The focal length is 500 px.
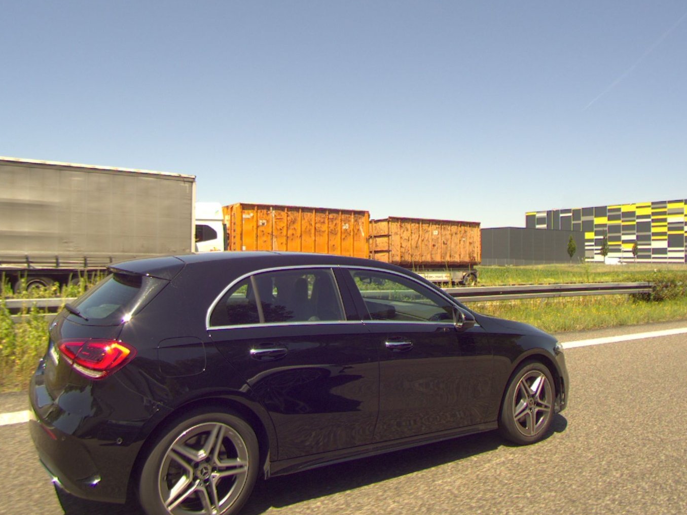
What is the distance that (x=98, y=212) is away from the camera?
14.0 meters

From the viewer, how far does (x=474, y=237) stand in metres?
30.0

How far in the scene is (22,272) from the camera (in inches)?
517

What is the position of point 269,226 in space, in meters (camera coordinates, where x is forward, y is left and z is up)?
(21.83, 3.28, 1.33)

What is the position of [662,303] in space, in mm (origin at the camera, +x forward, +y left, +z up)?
(14086, -8304, -1135)

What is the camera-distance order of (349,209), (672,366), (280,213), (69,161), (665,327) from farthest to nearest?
(349,209) → (280,213) → (69,161) → (665,327) → (672,366)

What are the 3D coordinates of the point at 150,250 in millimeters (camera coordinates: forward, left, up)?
(14854, 5937, 207)

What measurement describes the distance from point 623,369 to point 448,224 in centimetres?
2232

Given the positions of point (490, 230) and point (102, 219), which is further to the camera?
point (490, 230)

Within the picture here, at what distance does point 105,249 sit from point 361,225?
527 inches

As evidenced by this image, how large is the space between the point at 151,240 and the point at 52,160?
349 cm

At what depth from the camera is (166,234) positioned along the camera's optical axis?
1518cm

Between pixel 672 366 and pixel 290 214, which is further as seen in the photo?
pixel 290 214

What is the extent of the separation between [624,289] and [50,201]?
1639 cm

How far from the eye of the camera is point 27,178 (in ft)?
42.3

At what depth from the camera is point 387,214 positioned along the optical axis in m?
25.9

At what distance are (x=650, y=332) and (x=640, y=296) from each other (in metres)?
6.49

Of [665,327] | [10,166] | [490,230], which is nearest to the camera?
[665,327]

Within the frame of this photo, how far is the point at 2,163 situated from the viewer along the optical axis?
12533 millimetres

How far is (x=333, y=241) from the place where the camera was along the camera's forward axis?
78.5ft

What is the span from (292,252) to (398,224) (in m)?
7.16

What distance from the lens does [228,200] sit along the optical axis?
53.9 feet

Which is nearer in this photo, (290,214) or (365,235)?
(290,214)
